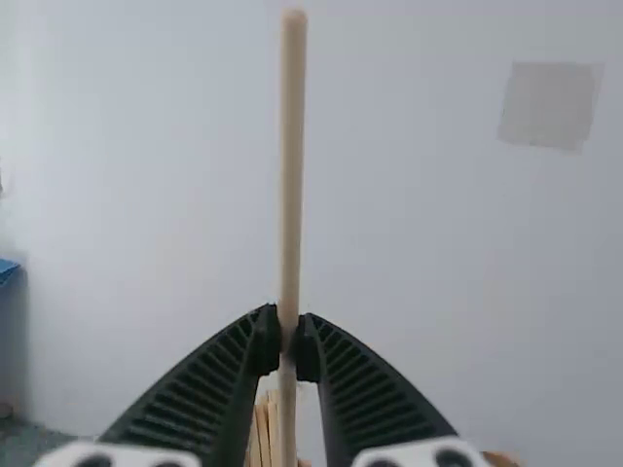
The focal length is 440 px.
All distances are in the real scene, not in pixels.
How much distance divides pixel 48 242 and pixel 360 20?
375mm

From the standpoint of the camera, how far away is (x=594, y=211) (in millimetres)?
298

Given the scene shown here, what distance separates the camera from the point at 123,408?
45.5 centimetres

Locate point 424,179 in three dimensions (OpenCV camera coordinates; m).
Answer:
(0.078, -0.041, 0.331)

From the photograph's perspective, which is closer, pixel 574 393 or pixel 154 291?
pixel 574 393

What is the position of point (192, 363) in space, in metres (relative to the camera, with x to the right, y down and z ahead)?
(-0.028, 0.028, 0.095)

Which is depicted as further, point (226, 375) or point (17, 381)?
point (17, 381)

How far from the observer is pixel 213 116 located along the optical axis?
37.7cm

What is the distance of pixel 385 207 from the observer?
1.125ft

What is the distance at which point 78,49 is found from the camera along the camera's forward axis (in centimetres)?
41.1

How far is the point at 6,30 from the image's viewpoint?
43.6 centimetres

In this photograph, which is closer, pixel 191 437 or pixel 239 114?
pixel 191 437

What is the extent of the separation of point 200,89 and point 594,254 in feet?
1.083

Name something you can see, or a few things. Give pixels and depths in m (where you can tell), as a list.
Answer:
- pale wall (438, 243): 0.334 m
- chopstick (291, 145)

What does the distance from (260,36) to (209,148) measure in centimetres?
10.1

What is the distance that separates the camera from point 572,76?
0.292 metres

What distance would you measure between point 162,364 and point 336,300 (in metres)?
0.195

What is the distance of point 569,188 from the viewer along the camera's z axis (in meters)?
0.301
